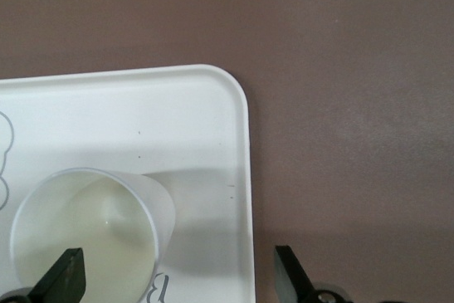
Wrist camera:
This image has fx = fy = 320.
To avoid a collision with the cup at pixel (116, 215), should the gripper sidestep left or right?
right
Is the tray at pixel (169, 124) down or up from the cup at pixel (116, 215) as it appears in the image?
up
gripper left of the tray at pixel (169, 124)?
no
